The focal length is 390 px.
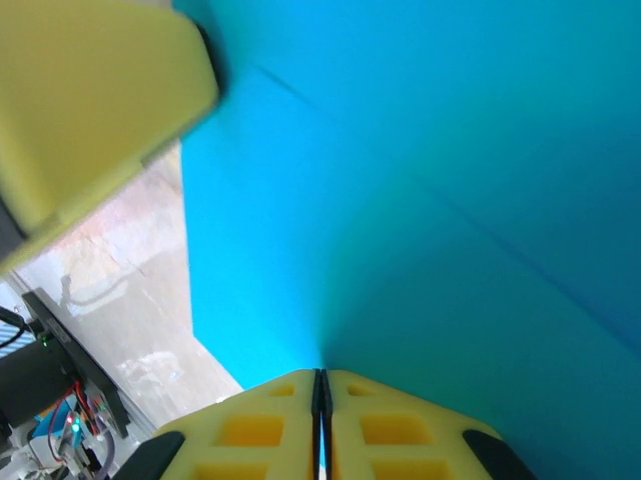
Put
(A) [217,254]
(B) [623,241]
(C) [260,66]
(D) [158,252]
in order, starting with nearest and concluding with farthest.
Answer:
(B) [623,241] < (C) [260,66] < (A) [217,254] < (D) [158,252]

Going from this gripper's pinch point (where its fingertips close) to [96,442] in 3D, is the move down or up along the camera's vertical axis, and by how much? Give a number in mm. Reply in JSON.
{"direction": "down", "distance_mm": 166}

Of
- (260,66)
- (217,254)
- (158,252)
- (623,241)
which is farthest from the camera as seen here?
(158,252)

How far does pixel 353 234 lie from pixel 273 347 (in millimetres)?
50

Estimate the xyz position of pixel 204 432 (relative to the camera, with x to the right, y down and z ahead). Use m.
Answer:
(-0.018, 0.031, 0.063)

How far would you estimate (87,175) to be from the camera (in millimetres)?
56

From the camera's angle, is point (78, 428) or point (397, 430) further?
point (78, 428)

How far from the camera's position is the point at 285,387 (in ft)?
0.26

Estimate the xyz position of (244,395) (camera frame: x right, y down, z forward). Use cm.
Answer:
(-1.4, 3.0, 7.6)

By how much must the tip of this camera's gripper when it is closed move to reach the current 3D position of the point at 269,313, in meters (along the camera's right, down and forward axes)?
(-0.013, -0.017, 0.007)

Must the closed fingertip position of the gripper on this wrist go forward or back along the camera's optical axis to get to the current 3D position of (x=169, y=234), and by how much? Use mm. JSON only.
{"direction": "forward", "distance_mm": 27}

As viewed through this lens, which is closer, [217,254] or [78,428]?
[217,254]

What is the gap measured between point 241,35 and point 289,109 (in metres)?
0.01

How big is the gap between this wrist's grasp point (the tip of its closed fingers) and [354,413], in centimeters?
2.5

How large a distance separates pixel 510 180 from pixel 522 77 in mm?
12

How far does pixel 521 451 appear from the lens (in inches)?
2.52

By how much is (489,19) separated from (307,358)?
0.08 metres

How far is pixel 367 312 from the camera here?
0.07 metres

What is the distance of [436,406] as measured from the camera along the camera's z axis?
0.07m

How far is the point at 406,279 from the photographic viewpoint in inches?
2.57

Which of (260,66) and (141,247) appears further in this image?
(141,247)

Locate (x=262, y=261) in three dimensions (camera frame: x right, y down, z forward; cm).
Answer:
(-1.2, 0.5, 9.2)

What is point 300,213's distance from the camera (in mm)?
76

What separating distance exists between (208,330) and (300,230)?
0.226ft

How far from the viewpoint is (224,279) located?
10.8 cm

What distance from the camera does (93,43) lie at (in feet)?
0.18
